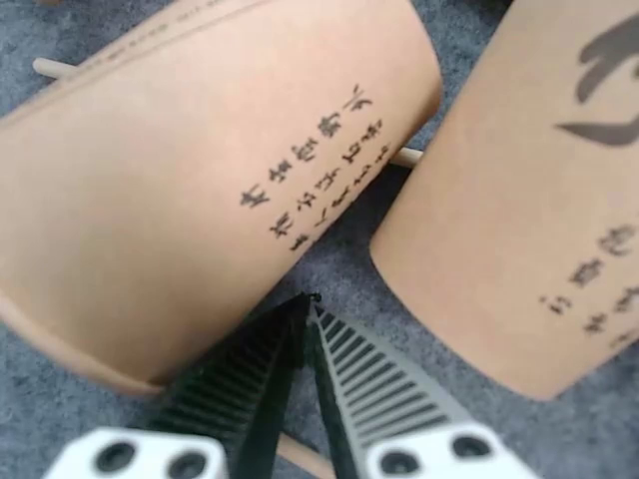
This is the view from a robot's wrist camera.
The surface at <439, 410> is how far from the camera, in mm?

79 millimetres

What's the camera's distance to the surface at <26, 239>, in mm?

73 millimetres

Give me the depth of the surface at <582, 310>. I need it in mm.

73 millimetres

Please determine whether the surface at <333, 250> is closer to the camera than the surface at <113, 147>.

No

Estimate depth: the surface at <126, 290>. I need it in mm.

79 millimetres

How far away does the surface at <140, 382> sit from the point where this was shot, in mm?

86 millimetres

